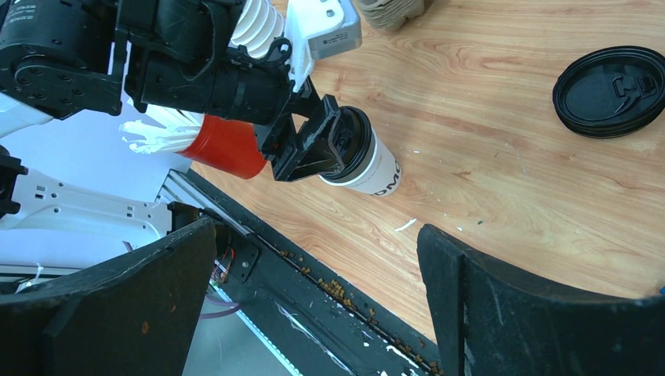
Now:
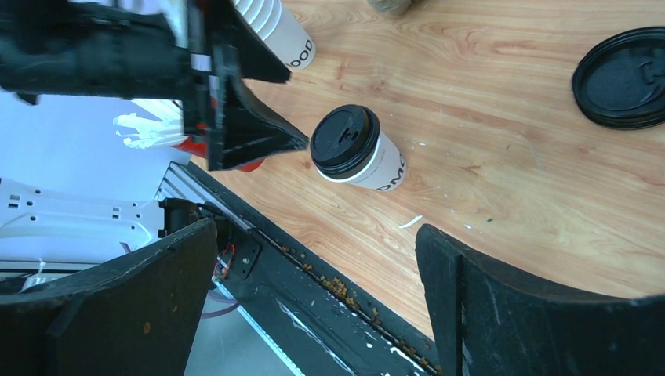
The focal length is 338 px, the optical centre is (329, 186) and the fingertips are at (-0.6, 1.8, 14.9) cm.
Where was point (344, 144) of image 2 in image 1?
[340, 148]
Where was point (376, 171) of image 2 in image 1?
[374, 175]
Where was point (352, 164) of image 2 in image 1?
[351, 168]
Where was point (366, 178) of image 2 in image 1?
[364, 183]
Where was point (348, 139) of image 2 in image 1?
[343, 144]
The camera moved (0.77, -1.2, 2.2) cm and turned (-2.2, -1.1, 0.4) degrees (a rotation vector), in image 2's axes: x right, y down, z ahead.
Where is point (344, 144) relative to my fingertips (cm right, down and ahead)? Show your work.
Same point in image 1: (340, 148)
Lens distortion: small
Corrected for the turn = (340, 148) rotated by (2.2, 1.1, -0.4) degrees = (346, 135)
Shift in y = 135 - 144 = -9 px, too small to triangulate
Depth by eye ~ 36.7 cm
Right of the camera = (x - centre x) * depth / focal length = (344 - 329) * 36.7 / 338 = 1.6 cm
Down from the camera = (y - centre y) * depth / focal length = (144 - 186) * 36.7 / 338 = -4.6 cm
Offset = (right, down, depth) - fingertips = (1.6, -4.6, 36.7) - (-0.6, 1.8, 14.9) = (2.2, -6.4, 21.8) cm
If I closed now, would that point be between the fingertips? no
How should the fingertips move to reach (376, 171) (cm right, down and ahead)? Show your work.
Same point in image 1: (374, 175)
Lens distortion: small
Corrected for the turn = (374, 175) rotated by (2.2, 1.1, -0.4) degrees = (381, 162)
Shift in y = 162 - 171 = -9 px, too small to triangulate
Depth by eye ~ 38.7 cm
Right of the camera = (x - centre x) * depth / focal length = (376 - 329) * 38.7 / 338 = 5.4 cm
Down from the camera = (y - centre y) * depth / focal length = (171 - 186) * 38.7 / 338 = -1.7 cm
Offset = (right, down, depth) - fingertips = (5.4, -1.7, 38.7) - (-0.6, 1.8, 14.9) = (6.0, -3.5, 23.8) cm
If I closed now, would that point be between the fingertips? no
